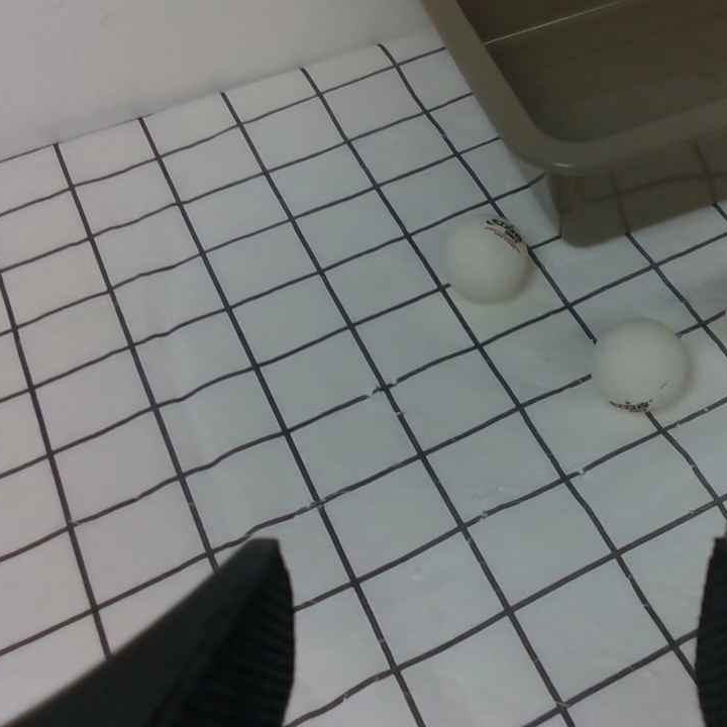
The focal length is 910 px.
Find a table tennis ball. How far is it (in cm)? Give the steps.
Pixel: (639, 356)
Edges: (593, 365), (689, 365)
Apparent span = 689 - 593 = 96 px
True span ≈ 4.0 cm
Depth = focal length * true span / apparent span = 910 * 4.0 / 96 = 37.9 cm
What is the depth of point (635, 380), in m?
0.377
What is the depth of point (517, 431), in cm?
39.7
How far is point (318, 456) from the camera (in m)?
0.395
